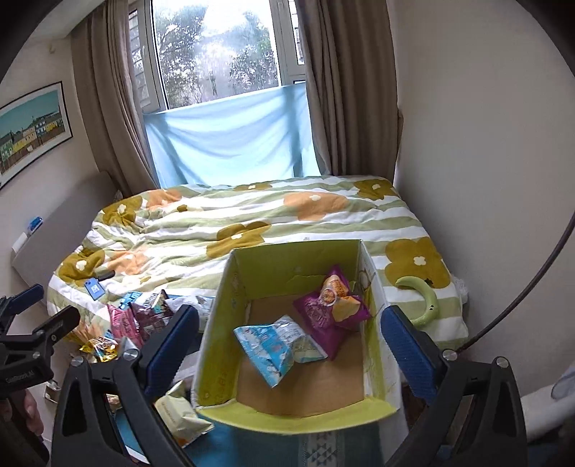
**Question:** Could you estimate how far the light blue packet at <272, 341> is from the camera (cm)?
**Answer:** 31.9 centimeters

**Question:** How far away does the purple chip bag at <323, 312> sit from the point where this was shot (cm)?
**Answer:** 34.5 centimeters

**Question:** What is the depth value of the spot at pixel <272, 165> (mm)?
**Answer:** 1516 millimeters

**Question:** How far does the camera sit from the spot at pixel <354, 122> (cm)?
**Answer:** 115.2 centimeters

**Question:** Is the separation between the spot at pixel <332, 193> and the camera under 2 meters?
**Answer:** yes

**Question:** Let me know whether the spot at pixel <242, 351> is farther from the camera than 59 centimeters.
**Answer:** no

